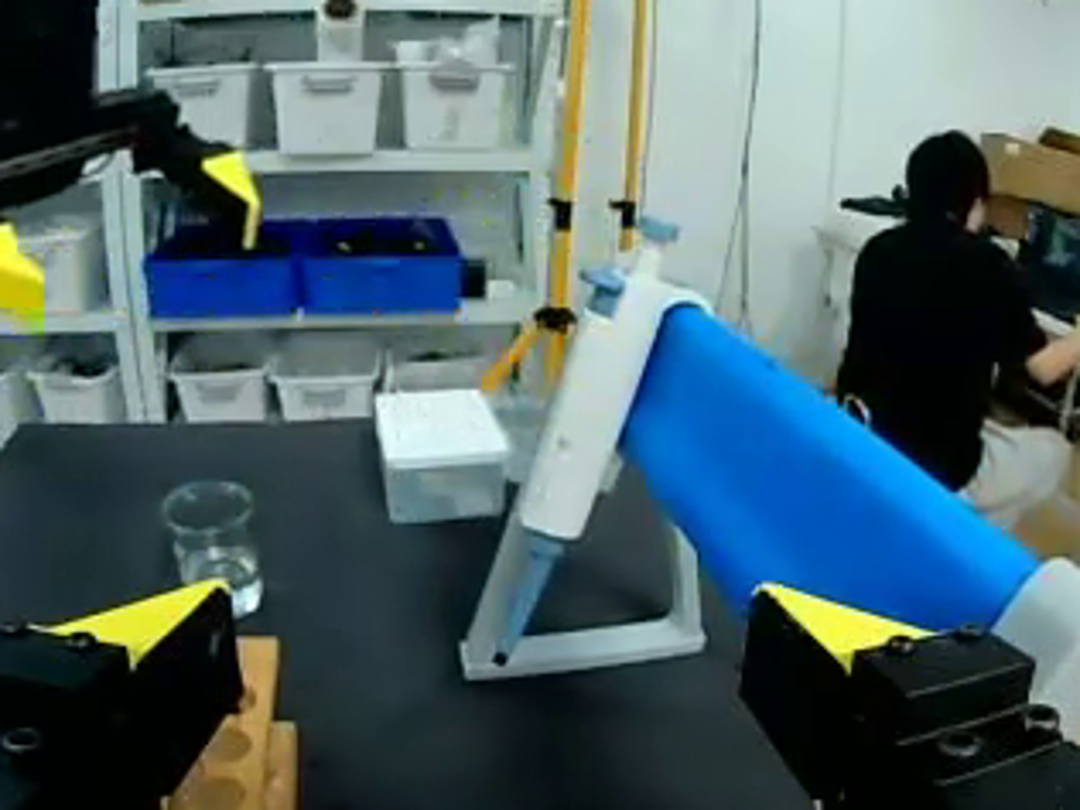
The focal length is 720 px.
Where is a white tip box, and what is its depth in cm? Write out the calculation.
Location: (439, 456)
Endpoints: (381, 461), (510, 448)
Size in pixels = √((510 - 381)² + (461 - 448)²) = 130 px
Actual size ≈ 10.8 cm
Distance = focal length × actual size / size in pixels = 720 × 10.8 / 130 = 59.8 cm
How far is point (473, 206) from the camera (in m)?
2.429
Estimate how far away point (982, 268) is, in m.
1.199
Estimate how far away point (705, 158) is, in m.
2.479
